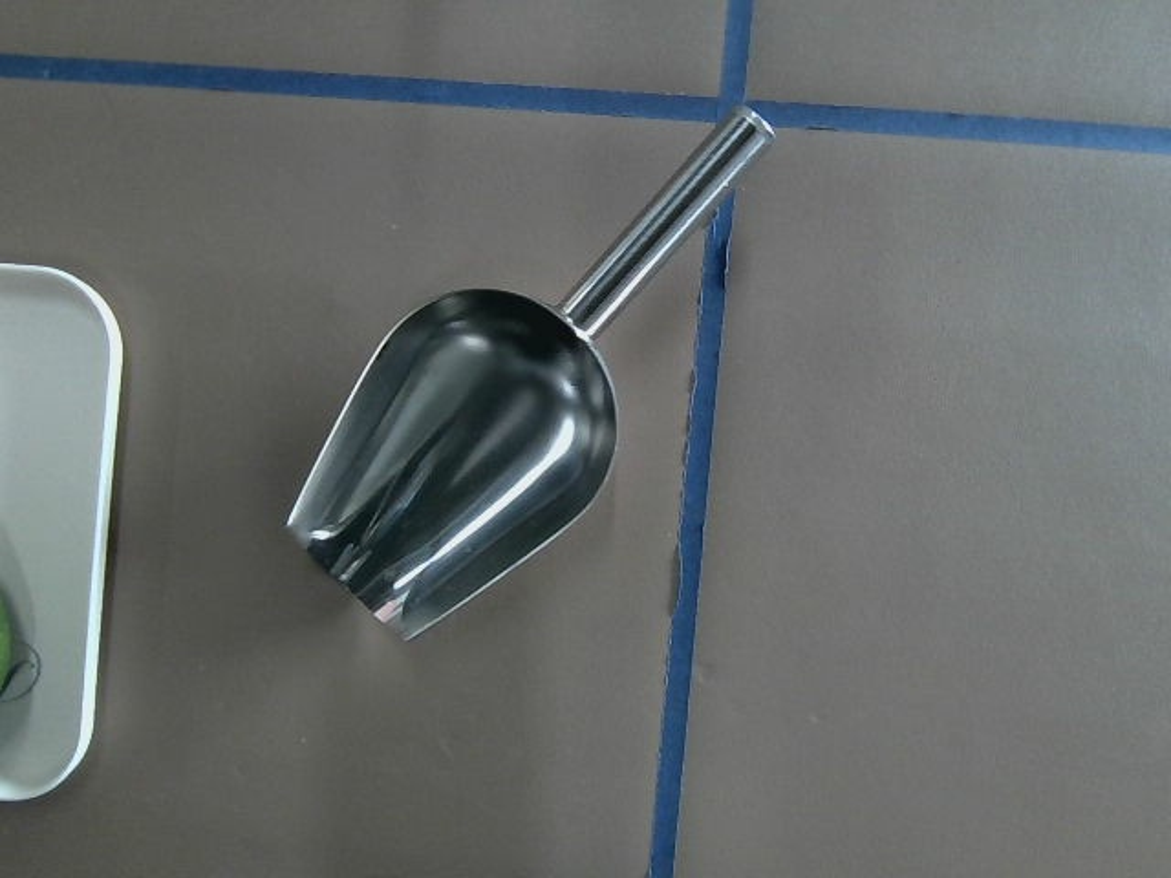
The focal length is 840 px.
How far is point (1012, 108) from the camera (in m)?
0.35
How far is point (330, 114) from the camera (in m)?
0.36
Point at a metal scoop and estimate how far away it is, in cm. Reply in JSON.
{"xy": [467, 449], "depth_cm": 33.2}
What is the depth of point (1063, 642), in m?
0.35
